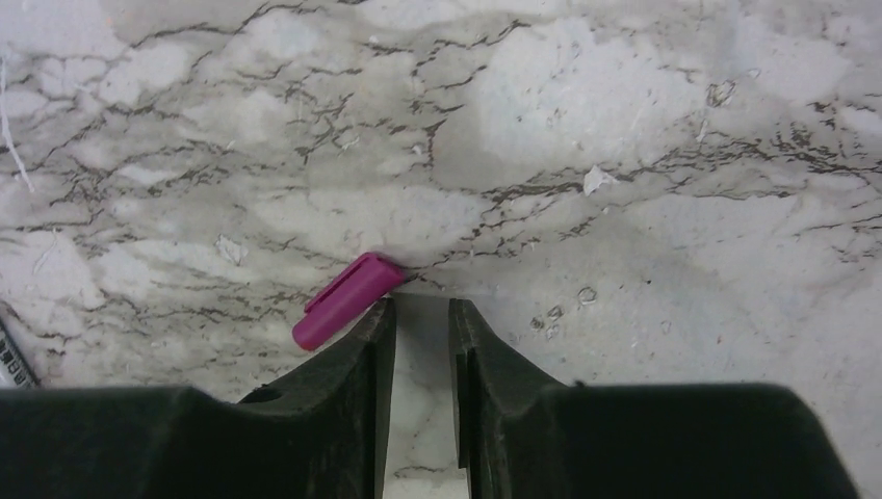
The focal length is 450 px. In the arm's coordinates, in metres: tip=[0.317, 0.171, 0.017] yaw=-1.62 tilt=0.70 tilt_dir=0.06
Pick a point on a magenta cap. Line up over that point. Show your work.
Magenta cap: pixel (371, 276)
Spot straight below the gripper: (425, 304)
Offset right in the picture ≈ -0.017 m
Offset up in the picture ≈ 0.012 m
Picture right, in the arm's axes = (cos(yaw), sin(yaw)) = (cos(-1.62), sin(-1.62)) = (-0.049, -0.999)
Picture up, in the arm's axes = (-sin(yaw), cos(yaw)) = (0.999, -0.049)
Move = offset right * picture right + offset up * picture up = -0.017 * (-0.049, -0.999) + 0.012 * (0.999, -0.049) = (0.013, 0.016) m
Goal = tip + move = (0.317, 0.171) + (0.013, 0.016) = (0.330, 0.187) m
Length of the move = sqrt(0.013^2 + 0.016^2) = 0.021 m
Lined up to begin with (within 0.02 m)? 0.021 >= 0.02, so no
